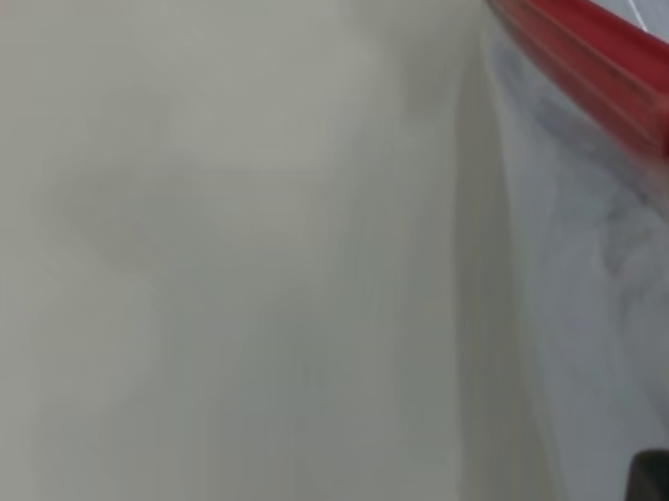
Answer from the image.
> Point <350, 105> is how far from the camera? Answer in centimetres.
34.0 cm.
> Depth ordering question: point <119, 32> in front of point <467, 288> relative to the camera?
No.
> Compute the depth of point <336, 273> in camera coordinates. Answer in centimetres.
30.8 cm.
